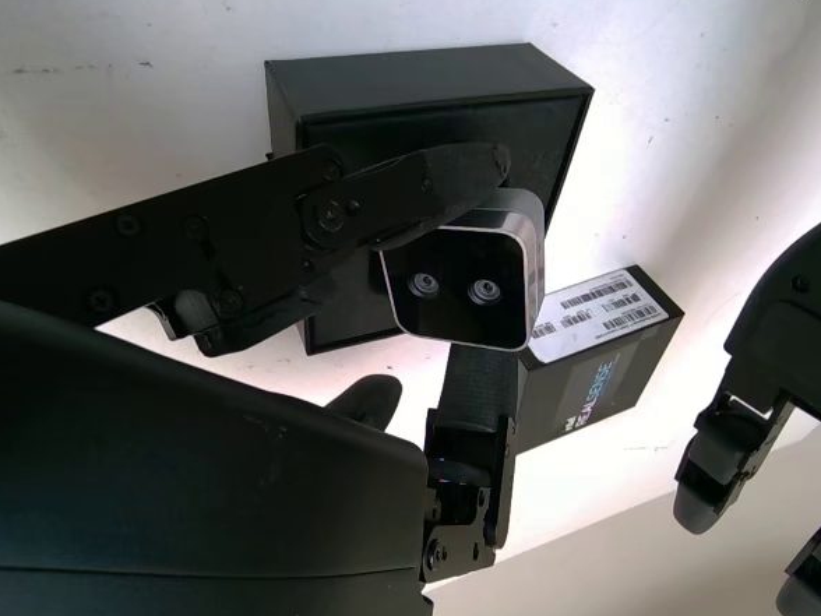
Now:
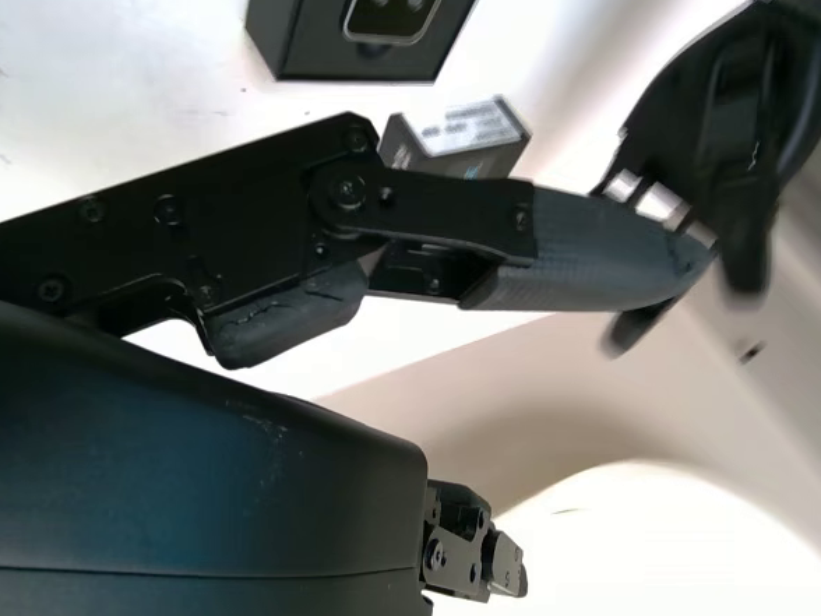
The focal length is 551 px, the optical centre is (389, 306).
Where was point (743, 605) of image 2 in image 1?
out of view
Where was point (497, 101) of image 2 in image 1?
[631, 269]
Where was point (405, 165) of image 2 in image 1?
[515, 372]
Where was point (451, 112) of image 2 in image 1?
[570, 299]
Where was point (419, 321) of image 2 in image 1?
[588, 482]
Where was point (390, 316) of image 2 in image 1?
[548, 485]
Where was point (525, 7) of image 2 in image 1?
[645, 168]
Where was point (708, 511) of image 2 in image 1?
out of view
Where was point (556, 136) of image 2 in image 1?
[729, 277]
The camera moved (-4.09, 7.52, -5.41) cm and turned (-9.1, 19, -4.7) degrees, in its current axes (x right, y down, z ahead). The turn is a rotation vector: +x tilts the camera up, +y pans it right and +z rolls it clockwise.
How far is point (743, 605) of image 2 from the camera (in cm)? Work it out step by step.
Match in image 1: out of view, so can't triangulate
Depth by eye ≈ 87.0 cm
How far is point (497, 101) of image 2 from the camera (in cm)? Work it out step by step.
Match in image 1: (631, 269)
Lens distortion: small
With the camera's turn undone = (631, 269) rotated by (9.1, -19, 4.7) degrees = (442, 197)
Shift in y = 197 − 101 = 96 px
Pixels from centre = 197 − 306 = -109 px
Depth = (focal length × move down − pixels from centre × move ahead) / shift = (551 × 7.52 − (-109) × (-5.41)) / 96 = (4143.52 − 589.69) / 96 = 3553.83 / 96 = 37.0 cm
